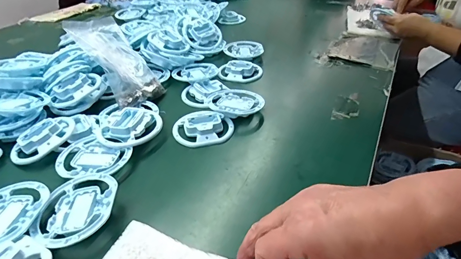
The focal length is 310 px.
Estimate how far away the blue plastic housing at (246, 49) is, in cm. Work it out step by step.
Edges: (223, 50), (264, 50)
True size ≈ 10.4 cm
Apparent size = 264 − 223 = 41 px
Depth = focal length × true size / apparent size = 310 × 10.4 / 41 = 78.6 cm
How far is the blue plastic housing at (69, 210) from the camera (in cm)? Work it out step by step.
Edges: (100, 173), (50, 248)
True size ≈ 11.2 cm
Apparent size = √((100 − 50)² + (248 − 173)²) = 90 px
Depth = focal length × true size / apparent size = 310 × 11.2 / 90 = 38.6 cm
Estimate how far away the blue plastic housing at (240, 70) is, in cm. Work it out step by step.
Edges: (218, 68), (262, 74)
True size ≈ 10.2 cm
Apparent size = √((262 − 218)² + (74 − 68)²) = 44 px
Depth = focal length × true size / apparent size = 310 × 10.2 / 44 = 71.9 cm
